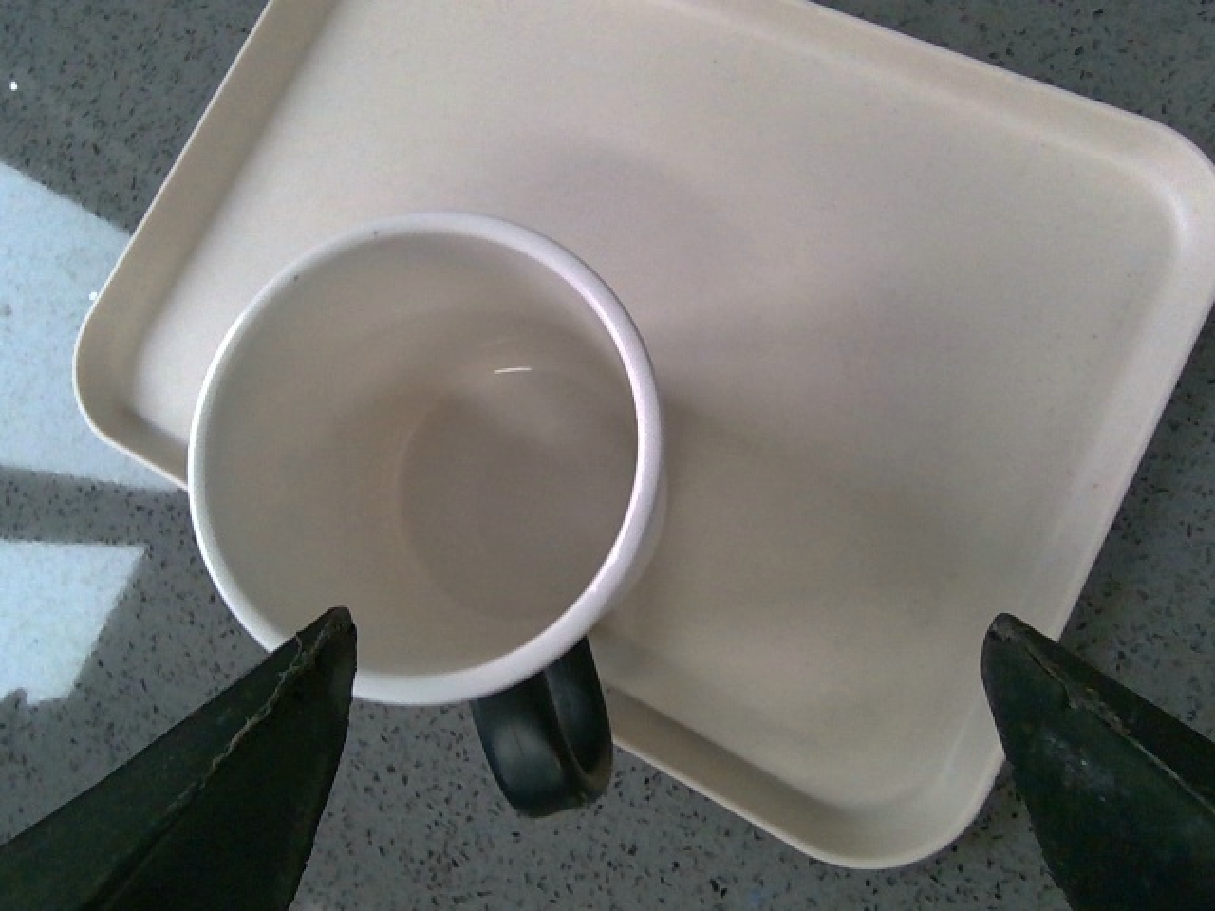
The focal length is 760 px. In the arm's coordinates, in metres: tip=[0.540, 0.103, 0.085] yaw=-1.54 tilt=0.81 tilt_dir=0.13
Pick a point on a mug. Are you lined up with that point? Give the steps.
Mug: pixel (428, 426)
Spot straight below the gripper: (677, 658)
Error right in the picture ≈ -0.075 m
Error up in the picture ≈ 0.067 m
Picture right, in the arm's axes = (cos(yaw), sin(yaw)) = (cos(-1.54), sin(-1.54)) = (0.031, -1.000)
Picture up, in the arm's axes = (-sin(yaw), cos(yaw)) = (1.000, 0.031)
Move = error right × picture right + error up × picture up = -0.075 × (0.031, -1.000) + 0.067 × (1.000, 0.031) = (0.065, 0.077) m
Target = tip + move = (0.540, 0.103) + (0.065, 0.077) = (0.605, 0.180) m
Distance to move = √(0.065² + 0.077²) = 0.101 m
Lined up (within 0.02 m)? 0.101 ≥ 0.02, so no
